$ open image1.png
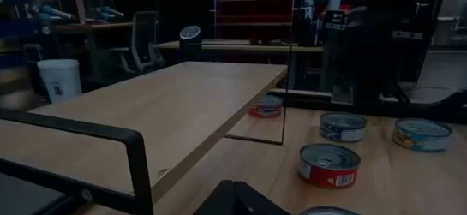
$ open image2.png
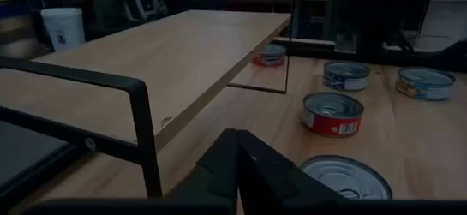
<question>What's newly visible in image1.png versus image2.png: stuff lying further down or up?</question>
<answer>up</answer>
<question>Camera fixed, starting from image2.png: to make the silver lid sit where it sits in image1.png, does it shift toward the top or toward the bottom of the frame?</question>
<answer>toward the bottom</answer>
